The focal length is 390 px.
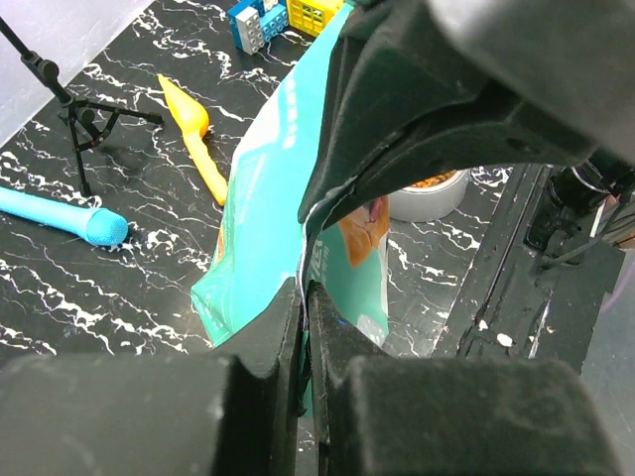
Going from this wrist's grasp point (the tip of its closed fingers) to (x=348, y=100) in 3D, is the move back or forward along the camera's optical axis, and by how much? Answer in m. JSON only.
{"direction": "back", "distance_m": 0.047}

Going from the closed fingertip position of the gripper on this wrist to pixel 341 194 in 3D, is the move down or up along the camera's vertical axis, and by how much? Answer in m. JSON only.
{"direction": "up", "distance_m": 0.036}

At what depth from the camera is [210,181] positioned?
52.9 cm

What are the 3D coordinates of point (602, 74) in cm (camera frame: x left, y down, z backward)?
(-5.2, -3.0, -6.9)

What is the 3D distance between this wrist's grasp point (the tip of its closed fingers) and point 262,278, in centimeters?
2.0

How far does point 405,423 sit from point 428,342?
1.506ft

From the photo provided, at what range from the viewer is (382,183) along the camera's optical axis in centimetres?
13.5

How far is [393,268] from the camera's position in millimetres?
495

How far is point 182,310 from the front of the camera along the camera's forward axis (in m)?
0.485

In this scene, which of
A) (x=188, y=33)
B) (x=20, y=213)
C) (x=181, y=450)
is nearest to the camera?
(x=181, y=450)

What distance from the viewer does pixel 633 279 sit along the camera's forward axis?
475 millimetres

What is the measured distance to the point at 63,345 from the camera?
1.557 feet

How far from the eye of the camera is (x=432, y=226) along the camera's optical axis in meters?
0.516

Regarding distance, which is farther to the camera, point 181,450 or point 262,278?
point 262,278

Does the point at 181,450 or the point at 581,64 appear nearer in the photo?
the point at 181,450

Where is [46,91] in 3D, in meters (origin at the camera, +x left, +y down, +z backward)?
(0.434, -0.246, -0.631)

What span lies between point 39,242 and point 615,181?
2.370 feet

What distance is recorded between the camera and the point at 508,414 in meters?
0.031

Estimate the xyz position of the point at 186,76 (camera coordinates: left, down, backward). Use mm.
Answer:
(207, -275, -645)

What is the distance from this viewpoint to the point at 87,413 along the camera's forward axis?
3.0cm

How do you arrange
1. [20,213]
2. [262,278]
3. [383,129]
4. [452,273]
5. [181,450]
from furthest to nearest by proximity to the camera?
[20,213], [452,273], [262,278], [383,129], [181,450]

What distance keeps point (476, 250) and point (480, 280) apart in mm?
40

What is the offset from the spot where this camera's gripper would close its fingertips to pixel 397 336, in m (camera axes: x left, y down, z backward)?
(-0.105, 0.095, -0.312)

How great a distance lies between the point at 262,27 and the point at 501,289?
54.2cm

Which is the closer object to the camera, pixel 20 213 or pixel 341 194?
pixel 341 194

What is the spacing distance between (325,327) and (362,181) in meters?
0.062

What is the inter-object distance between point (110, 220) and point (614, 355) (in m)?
0.629
